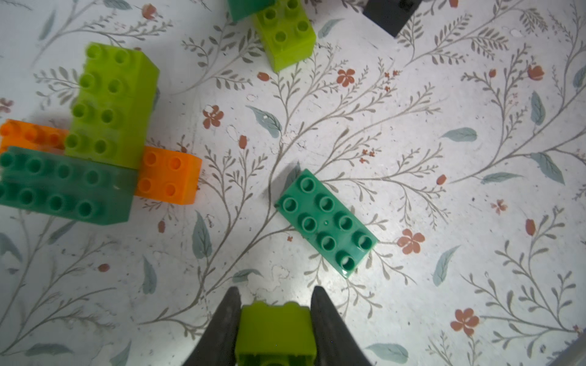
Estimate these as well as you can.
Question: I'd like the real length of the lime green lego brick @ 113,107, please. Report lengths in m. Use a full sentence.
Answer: From one end to the other, the lime green lego brick @ 113,107 is roughly 0.063 m.

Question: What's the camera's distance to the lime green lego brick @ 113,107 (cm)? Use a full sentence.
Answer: In this image, the depth of the lime green lego brick @ 113,107 is roughly 11.7 cm.

